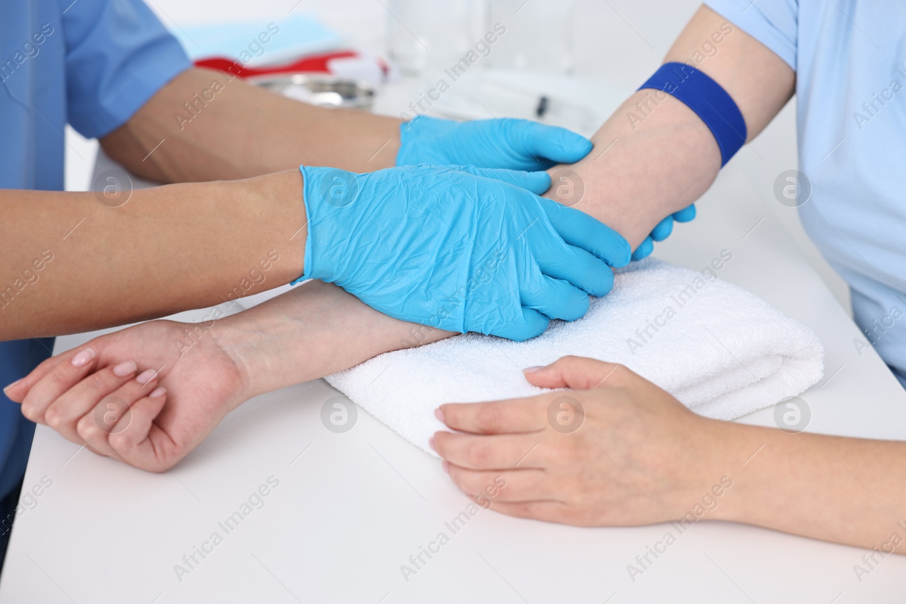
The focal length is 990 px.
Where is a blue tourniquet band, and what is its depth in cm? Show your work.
Pixel: (704, 103)
Opposite edges: (663, 64), (744, 143)
Apparent span = √((744 − 663)² + (143 − 64)²) = 113 px
Actual span ≈ 7.8 cm
Distance from the camera = focal length × actual span / apparent span = 990 × 7.8 / 113 = 68.3 cm
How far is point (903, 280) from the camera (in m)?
0.63
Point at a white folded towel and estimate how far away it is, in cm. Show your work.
Pixel: (617, 329)
Opposite edges: (330, 383), (813, 332)
Apparent span = √((813 − 330)² + (383 − 332)²) = 486 px
Actual span ≈ 27.7 cm
Distance from the camera = focal length × actual span / apparent span = 990 × 27.7 / 486 = 56.4 cm
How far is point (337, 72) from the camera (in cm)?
99.0
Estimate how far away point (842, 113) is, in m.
0.66
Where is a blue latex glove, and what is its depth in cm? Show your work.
Pixel: (457, 247)
Opposite edges: (308, 223), (623, 264)
Apparent span = √((623 − 308)² + (264 − 223)²) = 318 px
Actual span ≈ 19.0 cm
Distance from the camera = focal length × actual span / apparent span = 990 × 19.0 / 318 = 59.2 cm
